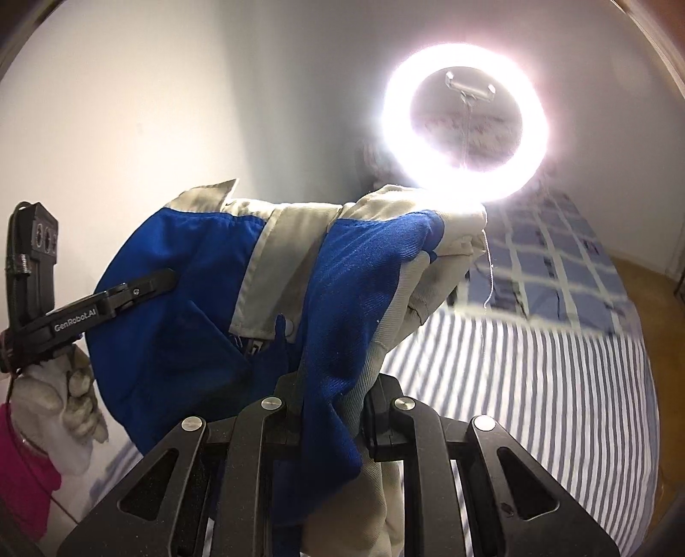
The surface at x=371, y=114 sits 40.6 inches from the camera.
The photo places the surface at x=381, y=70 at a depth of 39.8 inches.
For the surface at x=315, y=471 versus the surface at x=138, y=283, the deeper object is the surface at x=138, y=283.
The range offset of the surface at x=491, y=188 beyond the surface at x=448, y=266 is 9.1 inches.
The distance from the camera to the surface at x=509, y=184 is 12.8 inches.
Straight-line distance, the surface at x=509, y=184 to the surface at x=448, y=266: 13.0 inches.
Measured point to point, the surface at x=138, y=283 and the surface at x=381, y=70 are 56.7 inches apart.
